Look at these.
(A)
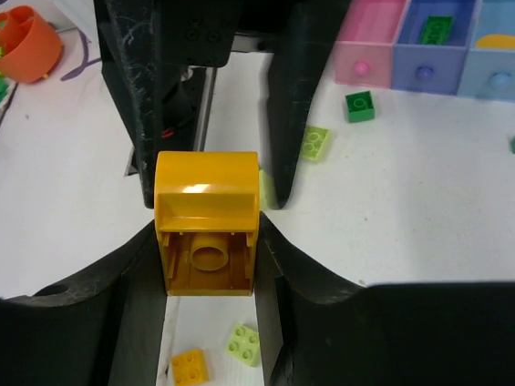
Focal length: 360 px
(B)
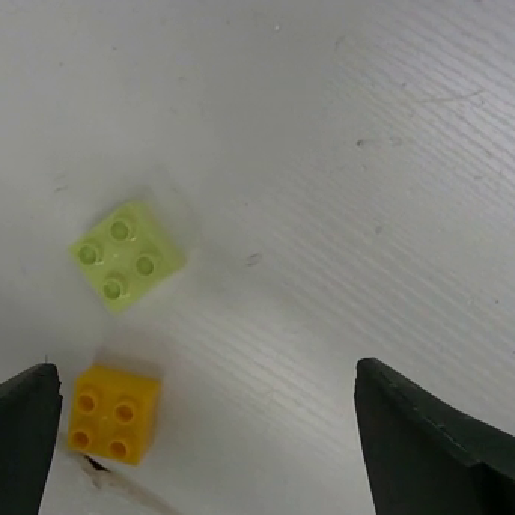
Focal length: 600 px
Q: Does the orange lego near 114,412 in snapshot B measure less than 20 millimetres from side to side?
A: no
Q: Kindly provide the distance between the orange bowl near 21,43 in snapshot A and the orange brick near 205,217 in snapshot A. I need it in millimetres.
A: 768 millimetres
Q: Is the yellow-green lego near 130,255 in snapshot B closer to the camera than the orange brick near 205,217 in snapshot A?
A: no
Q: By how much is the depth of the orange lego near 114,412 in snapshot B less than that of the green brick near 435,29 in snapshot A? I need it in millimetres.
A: 246 millimetres
